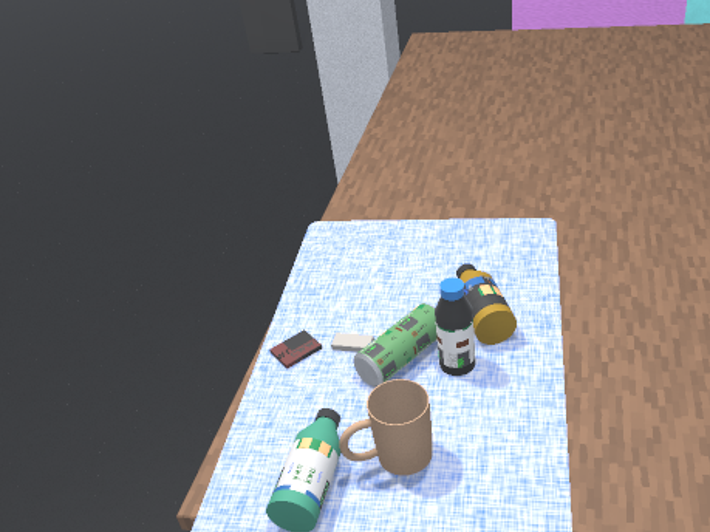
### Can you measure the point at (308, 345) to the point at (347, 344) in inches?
2

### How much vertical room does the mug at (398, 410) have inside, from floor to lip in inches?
3

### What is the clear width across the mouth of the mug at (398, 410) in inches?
3

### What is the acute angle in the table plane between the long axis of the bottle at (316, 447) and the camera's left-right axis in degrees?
75

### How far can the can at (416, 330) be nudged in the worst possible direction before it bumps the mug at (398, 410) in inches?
3

